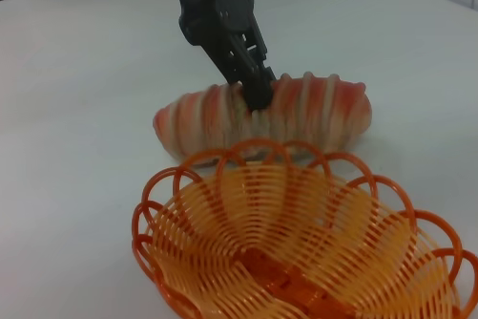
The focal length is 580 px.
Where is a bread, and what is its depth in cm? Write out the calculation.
Position in the image: (323, 106)
Opposite edges: (153, 123), (371, 109)
Size in the image = √((371 - 153)² + (123 - 109)²) = 218 px
Real size ≈ 14.5 cm
Distance = focal length · real size / size in the image = 580 · 14.5 / 218 = 38.6 cm
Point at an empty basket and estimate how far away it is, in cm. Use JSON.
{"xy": [243, 236], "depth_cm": 32.3}
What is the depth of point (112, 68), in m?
0.569
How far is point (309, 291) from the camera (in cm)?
28.9
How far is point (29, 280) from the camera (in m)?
0.330
